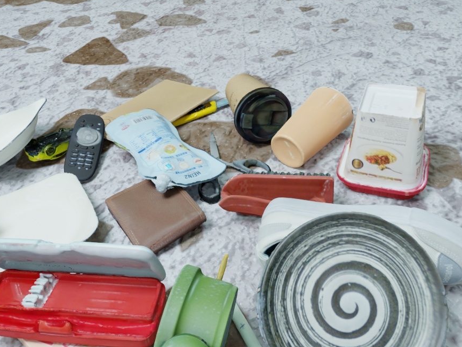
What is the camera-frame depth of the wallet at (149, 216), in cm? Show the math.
Edges: (123, 231), (187, 191)
Real span across the line of sight ≈ 10.1 cm
Span in pixels = √((187 − 123)² + (231 − 191)²) = 75 px
Focal length ≈ 490 px
Depth = focal length × real span ÷ span in pixels = 490 × 10.1 ÷ 75 = 66.0 cm
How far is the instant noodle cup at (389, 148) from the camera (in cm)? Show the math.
Edges: (387, 84), (387, 197)
Real span across the line of sight ≈ 15.2 cm
Span in pixels = 197 − 84 = 113 px
Depth = focal length × real span ÷ span in pixels = 490 × 15.2 ÷ 113 = 65.9 cm
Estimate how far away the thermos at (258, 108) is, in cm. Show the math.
Edges: (251, 75), (251, 142)
Real span across the line of sight ≈ 11.0 cm
Span in pixels = 142 − 75 = 67 px
Depth = focal length × real span ÷ span in pixels = 490 × 11.0 ÷ 67 = 80.4 cm
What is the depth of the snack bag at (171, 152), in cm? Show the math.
Edges: (115, 119), (200, 183)
Real span across the line of sight ≈ 15.6 cm
Span in pixels = √((200 − 115)² + (183 − 119)²) = 106 px
Depth = focal length × real span ÷ span in pixels = 490 × 15.6 ÷ 106 = 72.1 cm
